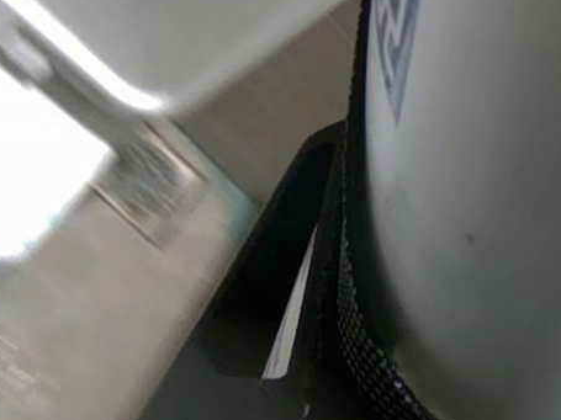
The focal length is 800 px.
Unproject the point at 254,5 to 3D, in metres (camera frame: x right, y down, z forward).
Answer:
(-0.009, -0.076, 0.300)

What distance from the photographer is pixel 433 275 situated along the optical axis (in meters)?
0.070

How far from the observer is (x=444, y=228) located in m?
0.065

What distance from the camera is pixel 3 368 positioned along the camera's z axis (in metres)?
0.321

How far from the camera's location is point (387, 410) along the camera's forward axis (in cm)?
8.7

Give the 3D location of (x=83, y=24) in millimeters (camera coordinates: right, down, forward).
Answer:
(-75, -74, 330)

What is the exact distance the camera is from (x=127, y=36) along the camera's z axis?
0.328 meters

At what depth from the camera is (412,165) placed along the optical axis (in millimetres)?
66

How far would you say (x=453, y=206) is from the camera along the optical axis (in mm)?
63

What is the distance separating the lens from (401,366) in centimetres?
8.2

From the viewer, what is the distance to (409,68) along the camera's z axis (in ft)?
0.201
